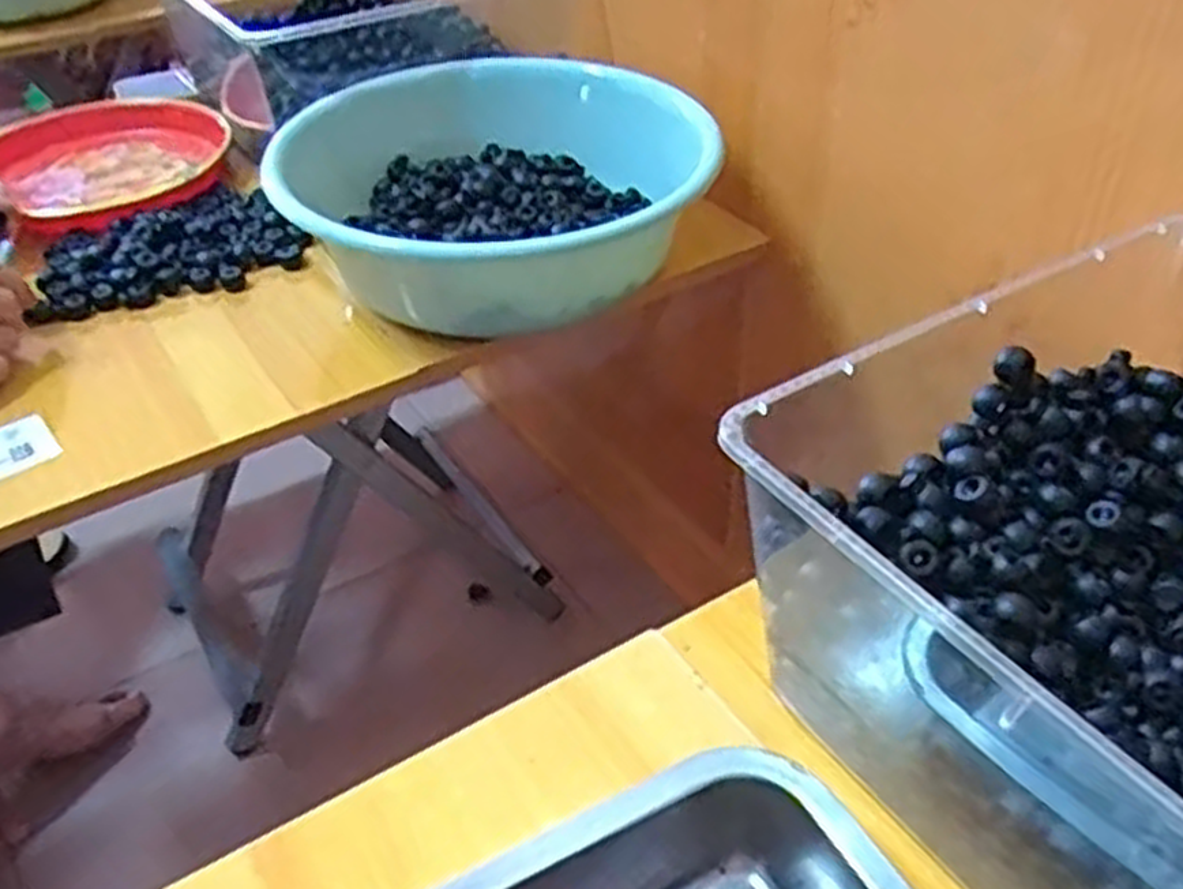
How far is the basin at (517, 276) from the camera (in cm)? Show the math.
Edge pixels: (277, 211), (723, 137)
Real span ≈ 31.5 cm
Span in the image = sqrt((723 - 277)^2 + (211 - 137)^2) = 452 px
Focal length ≈ 1040 px
Distance = focal length * real span / span in the image = 1040 * 31.5 / 452 = 72.5 cm
